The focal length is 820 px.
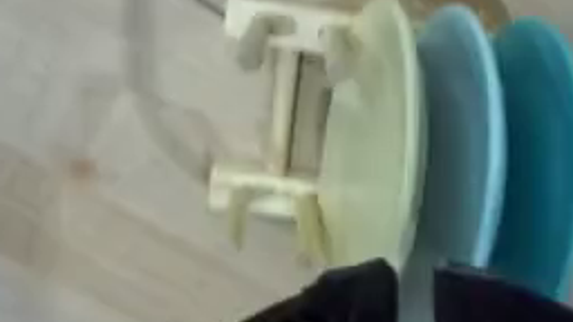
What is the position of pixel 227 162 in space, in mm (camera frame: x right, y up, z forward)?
(-23, -1, 336)

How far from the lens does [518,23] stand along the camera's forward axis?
0.26m

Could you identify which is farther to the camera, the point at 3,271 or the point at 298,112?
the point at 3,271

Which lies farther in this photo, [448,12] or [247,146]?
[247,146]

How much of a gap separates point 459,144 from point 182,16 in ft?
0.44

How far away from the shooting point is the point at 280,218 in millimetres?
346

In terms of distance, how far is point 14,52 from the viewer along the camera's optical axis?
0.33 meters

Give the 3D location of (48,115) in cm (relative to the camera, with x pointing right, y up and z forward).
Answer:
(-9.1, 1.7, 33.6)

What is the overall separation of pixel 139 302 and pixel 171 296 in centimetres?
1.4

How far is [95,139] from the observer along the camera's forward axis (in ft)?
1.11

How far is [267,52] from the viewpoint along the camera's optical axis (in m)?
0.32

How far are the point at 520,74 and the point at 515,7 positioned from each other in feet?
0.24

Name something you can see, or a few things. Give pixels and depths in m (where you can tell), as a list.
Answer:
- light blue plate [457,128]: 0.233 m
- cream-yellow plate [370,128]
- darker teal plate [547,139]: 0.232 m

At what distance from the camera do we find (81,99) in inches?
13.14

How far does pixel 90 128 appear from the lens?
33.7 cm

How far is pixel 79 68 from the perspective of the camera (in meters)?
0.33

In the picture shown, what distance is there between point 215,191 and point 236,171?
1.1cm

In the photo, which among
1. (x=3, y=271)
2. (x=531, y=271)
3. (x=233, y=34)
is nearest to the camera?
(x=531, y=271)
